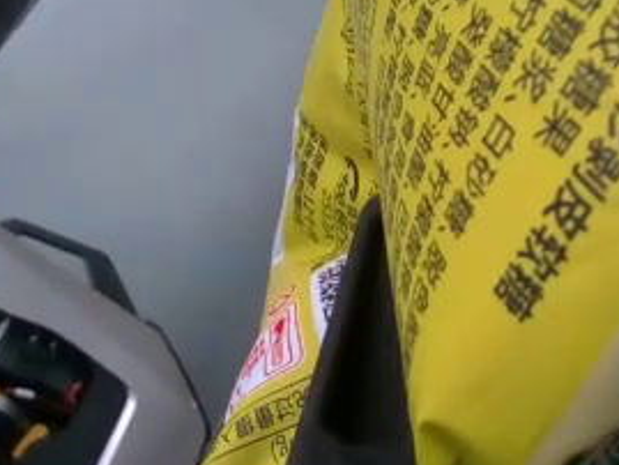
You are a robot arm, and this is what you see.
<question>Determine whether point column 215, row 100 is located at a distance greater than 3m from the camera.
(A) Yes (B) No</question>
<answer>B</answer>
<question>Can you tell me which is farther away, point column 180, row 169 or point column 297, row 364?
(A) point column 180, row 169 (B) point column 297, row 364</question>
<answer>A</answer>
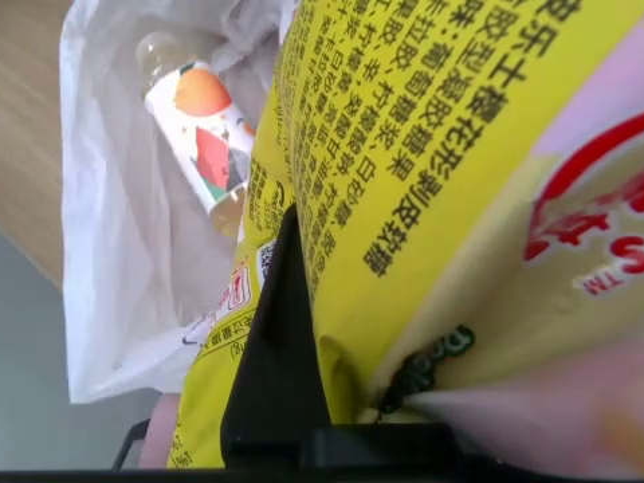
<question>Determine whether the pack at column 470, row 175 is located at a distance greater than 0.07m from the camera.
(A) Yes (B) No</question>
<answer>B</answer>
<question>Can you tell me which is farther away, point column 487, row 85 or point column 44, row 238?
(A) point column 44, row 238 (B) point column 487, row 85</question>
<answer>A</answer>
